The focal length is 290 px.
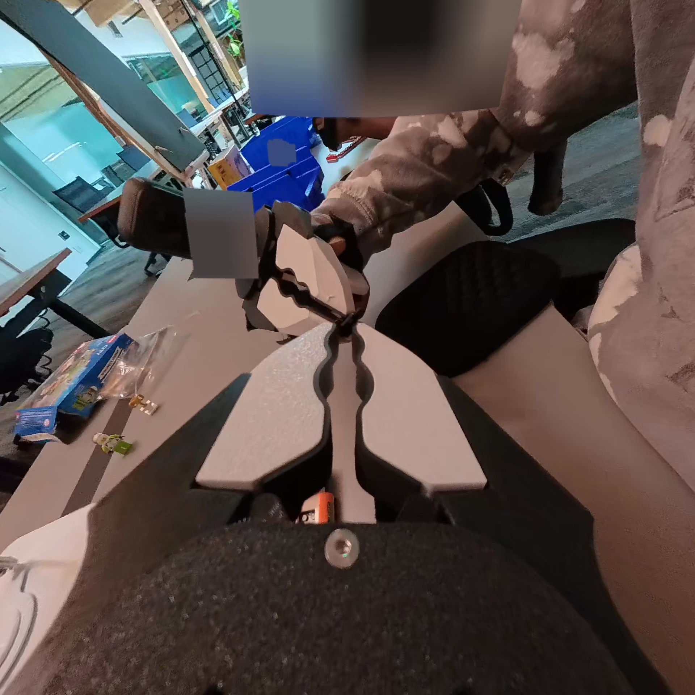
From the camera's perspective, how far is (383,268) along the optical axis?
421mm

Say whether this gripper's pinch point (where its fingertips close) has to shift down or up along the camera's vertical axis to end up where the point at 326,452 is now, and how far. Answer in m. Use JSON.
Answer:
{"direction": "down", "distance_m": 0.035}

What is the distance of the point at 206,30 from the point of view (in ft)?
16.242

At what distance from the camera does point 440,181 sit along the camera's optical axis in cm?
29.8

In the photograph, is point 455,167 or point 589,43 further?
point 455,167

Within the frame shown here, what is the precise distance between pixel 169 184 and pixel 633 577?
451.8cm

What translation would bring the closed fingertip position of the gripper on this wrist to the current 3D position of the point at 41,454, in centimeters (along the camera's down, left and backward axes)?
(18.4, 49.6, -33.1)

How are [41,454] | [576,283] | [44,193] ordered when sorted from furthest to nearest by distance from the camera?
[44,193] → [41,454] → [576,283]

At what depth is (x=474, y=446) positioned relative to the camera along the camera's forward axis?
0.072 m

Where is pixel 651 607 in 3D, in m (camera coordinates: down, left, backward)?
(0.132, -0.154, -0.148)

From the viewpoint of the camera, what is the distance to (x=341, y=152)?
88.1cm

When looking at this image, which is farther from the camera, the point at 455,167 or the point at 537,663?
the point at 455,167

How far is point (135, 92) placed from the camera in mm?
865

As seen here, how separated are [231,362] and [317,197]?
45.4 centimetres

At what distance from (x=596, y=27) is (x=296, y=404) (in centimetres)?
32.3

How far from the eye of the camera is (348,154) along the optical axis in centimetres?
85.7

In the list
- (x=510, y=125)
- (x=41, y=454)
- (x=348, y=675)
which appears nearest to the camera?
(x=348, y=675)

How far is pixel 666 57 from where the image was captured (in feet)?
0.508

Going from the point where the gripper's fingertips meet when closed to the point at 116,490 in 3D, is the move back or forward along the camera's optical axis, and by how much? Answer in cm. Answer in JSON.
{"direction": "back", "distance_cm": 8.3}

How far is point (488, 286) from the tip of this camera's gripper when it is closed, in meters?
0.217

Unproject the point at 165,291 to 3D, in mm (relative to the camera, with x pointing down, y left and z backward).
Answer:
(-145, 467, -751)

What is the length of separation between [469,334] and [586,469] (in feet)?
0.423

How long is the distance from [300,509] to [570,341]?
0.266 m

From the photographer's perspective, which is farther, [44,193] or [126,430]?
[44,193]

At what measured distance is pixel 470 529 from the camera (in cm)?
5.6

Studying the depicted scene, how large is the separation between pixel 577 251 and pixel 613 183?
1528 millimetres

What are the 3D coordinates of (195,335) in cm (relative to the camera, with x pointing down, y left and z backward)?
(-2.1, 27.3, -52.4)
